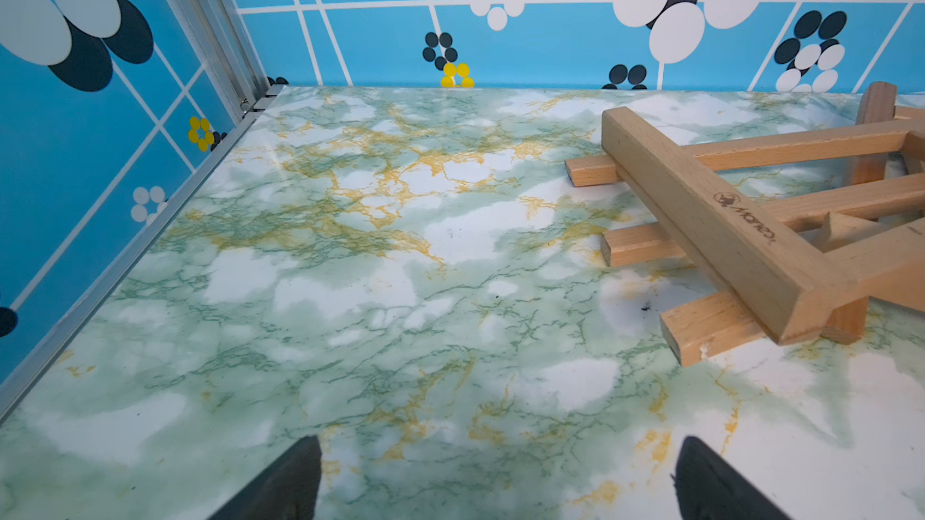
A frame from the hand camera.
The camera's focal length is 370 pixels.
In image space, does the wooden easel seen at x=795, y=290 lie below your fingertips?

No.

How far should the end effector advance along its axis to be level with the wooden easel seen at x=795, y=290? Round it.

Around 4 cm.

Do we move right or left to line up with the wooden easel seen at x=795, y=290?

Right.

